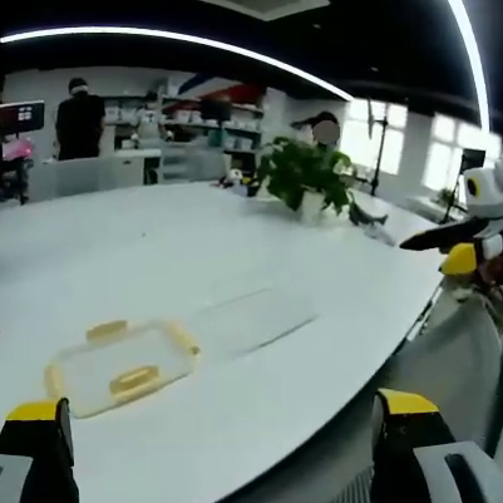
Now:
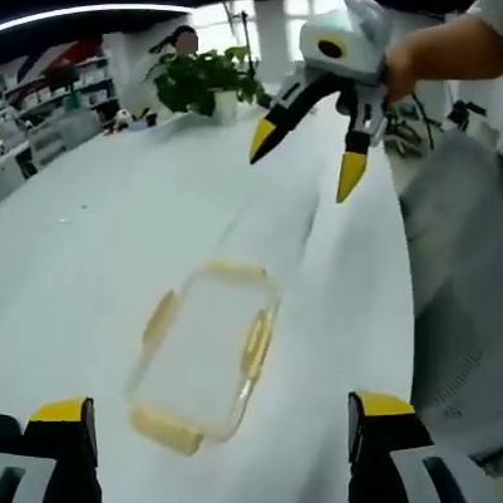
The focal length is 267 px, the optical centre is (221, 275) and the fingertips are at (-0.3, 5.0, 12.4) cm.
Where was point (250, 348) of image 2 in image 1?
[123, 380]
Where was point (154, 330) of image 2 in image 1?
[100, 336]
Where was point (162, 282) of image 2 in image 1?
[134, 315]
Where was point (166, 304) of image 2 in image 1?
[116, 326]
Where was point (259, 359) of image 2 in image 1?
[129, 393]
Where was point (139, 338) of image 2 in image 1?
[85, 333]
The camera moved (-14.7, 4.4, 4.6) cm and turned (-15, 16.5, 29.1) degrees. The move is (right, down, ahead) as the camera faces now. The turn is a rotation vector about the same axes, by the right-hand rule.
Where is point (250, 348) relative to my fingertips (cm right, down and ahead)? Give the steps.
In image 1: (123, 380)
Lens distortion: noticeable, but triangulation still works here
With the camera's turn undone = (123, 380) rotated by (15, -16.5, -29.1) degrees = (93, 369)
Disparity in x = 93 − 250 = -157 px
Pixels from centre = 93 − 221 = -128 px
Depth = (focal length × move right − pixels from centre × move ahead) / disparity = (267 × (-14.7) − (-128) × 4.6) / (-157) = (-3924.9 − (-588.8)) / (-157) = -3336.1 / (-157) = 21.2 cm
Right of the camera = (x − centre x) × depth / focal length = (250 − 221) × 21.2 / 267 = 2.3 cm
Down from the camera = (y − centre y) × depth / focal length = (348 − 275) × 21.2 / 267 = 5.8 cm
From the fingertips = (right, down, depth) − fingertips = (2.3, 5.8, 21.2) − (-0.3, 5.0, 12.4) = (2.6, 0.8, 8.8) cm
Between the fingers? no
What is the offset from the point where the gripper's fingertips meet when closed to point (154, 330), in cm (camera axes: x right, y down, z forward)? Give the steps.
In image 1: (100, 336)
Lens distortion: too large to triangulate
Estimated depth ≈ 25.6 cm
Right of the camera ≈ -6.6 cm
Down from the camera ≈ 5.5 cm
From the fingertips = (right, down, depth) − fingertips = (-6.6, 5.5, 25.6) − (-0.3, 5.0, 12.4) = (-6.3, 0.5, 13.2) cm
Between the fingers? no
